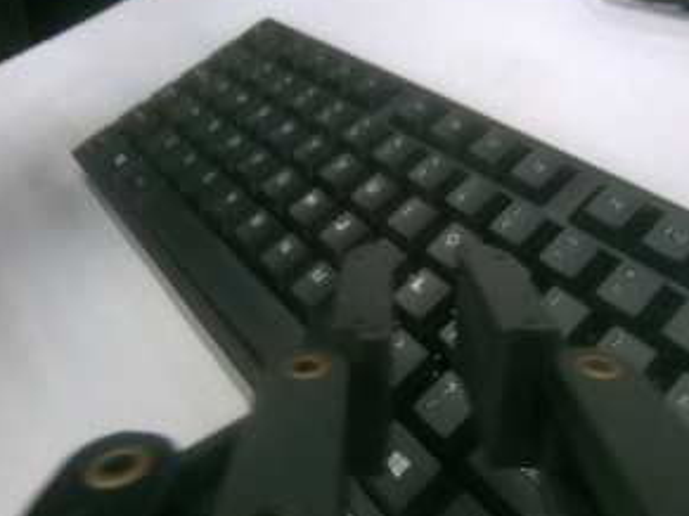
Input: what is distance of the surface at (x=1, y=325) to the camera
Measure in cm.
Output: Around 22.2cm.
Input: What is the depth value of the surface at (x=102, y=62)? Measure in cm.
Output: Around 34.3cm.
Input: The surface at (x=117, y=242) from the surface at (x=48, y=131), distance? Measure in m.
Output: Around 0.122m.
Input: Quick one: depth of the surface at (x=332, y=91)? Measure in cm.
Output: Around 23.1cm.
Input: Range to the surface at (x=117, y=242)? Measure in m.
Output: Around 0.234m.
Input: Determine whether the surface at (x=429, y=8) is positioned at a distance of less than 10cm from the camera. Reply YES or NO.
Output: NO.
